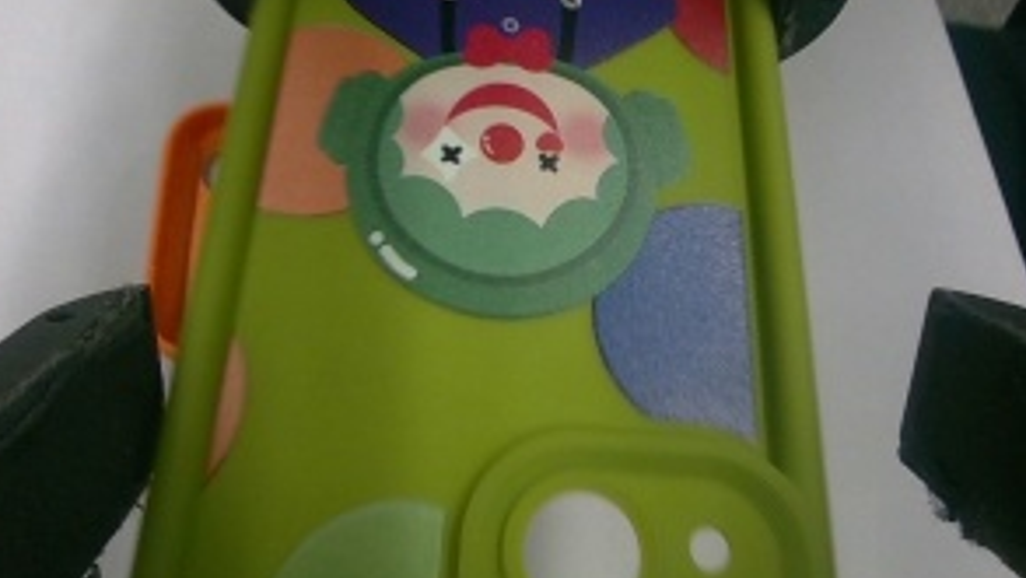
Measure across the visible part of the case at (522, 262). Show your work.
Actual size ≈ 6.9 cm
Opposite edges: (201, 262), (800, 262)
Apparent size = 800 − 201 = 599 px
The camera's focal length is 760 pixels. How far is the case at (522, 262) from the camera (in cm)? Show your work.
Depth = focal length × actual size / apparent size = 760 × 6.9 / 599 = 8.8 cm
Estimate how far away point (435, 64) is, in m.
0.097
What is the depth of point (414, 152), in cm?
9.3
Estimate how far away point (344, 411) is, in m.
0.082
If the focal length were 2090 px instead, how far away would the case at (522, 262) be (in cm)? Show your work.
Depth = focal length × actual size / apparent size = 2090 × 6.9 / 599 = 24.1 cm
